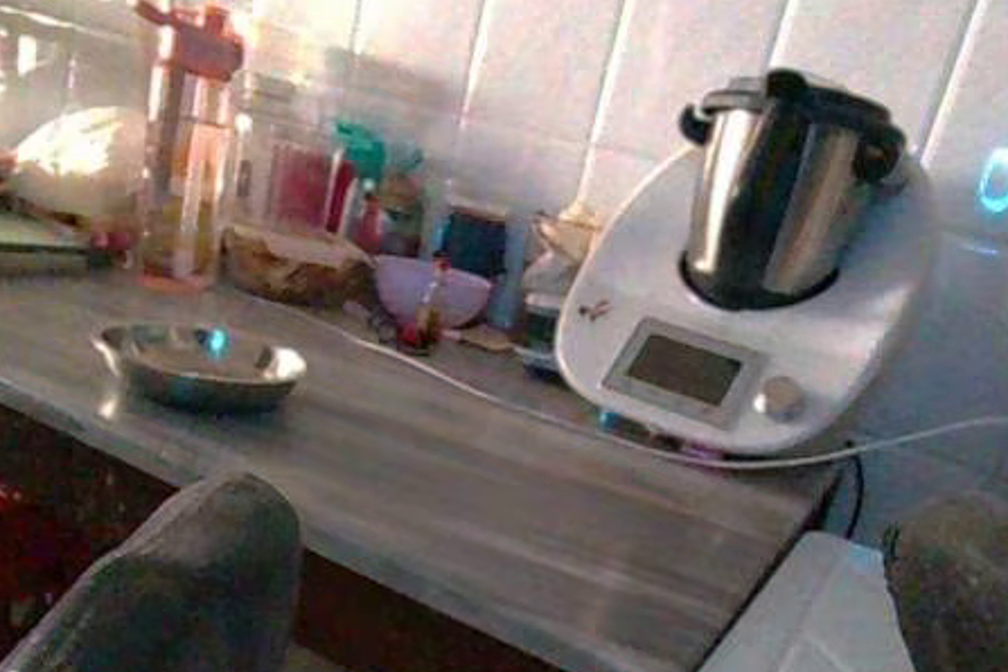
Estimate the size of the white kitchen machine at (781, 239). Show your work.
True size ~ 31.1 cm
Endpoints: (658, 430), (870, 103)
Size in the image = sqrt((870 - 658)**2 + (430 - 103)**2) = 390 px
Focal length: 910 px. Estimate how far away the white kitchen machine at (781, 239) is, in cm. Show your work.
Distance from the camera = focal length * true size / size in the image = 910 * 31.1 / 390 = 72.6 cm
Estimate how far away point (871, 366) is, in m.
0.73
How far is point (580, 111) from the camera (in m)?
1.04
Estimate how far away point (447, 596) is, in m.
0.43
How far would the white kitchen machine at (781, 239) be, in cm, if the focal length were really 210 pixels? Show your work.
Distance from the camera = focal length * true size / size in the image = 210 * 31.1 / 390 = 16.7 cm
